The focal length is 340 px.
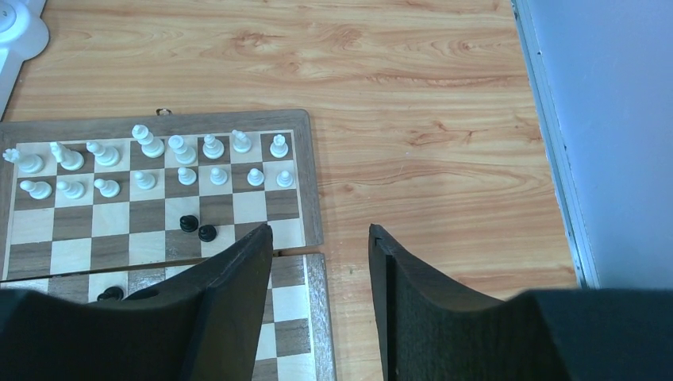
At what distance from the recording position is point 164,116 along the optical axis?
33.6cm

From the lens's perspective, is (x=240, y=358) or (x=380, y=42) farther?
(x=380, y=42)

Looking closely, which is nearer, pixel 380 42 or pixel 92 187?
pixel 92 187

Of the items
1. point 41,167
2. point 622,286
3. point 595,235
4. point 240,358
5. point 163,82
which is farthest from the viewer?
point 595,235

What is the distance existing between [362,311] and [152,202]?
0.229m

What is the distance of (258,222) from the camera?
325mm

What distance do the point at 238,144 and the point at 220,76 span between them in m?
0.105

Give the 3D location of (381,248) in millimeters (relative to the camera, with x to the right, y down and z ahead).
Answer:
(16, 20, 112)

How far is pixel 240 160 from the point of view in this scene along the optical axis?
0.337m

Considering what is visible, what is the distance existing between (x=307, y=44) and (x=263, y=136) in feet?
0.467

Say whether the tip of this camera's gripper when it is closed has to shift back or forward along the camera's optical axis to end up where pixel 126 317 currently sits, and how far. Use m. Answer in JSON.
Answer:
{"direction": "back", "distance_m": 0.104}

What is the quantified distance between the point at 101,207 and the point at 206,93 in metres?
0.157

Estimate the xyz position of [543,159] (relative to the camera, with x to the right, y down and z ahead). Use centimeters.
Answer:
(26.5, -3.7, 42.8)

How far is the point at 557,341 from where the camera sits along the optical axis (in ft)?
0.100

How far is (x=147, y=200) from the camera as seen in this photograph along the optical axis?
31.3 centimetres

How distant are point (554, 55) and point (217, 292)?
1.935 feet

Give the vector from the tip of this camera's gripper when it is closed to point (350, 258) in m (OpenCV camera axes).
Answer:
(0.024, 0.054, 0.210)

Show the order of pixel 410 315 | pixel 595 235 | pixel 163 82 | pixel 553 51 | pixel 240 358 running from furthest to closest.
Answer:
pixel 553 51
pixel 595 235
pixel 163 82
pixel 240 358
pixel 410 315

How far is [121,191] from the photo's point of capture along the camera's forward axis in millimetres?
312

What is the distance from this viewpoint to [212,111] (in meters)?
0.371

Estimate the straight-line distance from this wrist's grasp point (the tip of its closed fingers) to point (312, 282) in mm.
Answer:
186

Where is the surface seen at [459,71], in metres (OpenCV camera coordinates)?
(0.163, -0.150, 0.437)

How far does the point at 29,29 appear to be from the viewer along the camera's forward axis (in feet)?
1.092

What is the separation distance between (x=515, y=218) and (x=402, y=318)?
1.252 feet

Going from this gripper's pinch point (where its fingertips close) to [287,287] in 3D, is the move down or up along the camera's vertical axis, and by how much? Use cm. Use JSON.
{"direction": "down", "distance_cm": 7.3}

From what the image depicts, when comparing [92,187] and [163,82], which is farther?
[163,82]

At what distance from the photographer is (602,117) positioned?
1.425ft
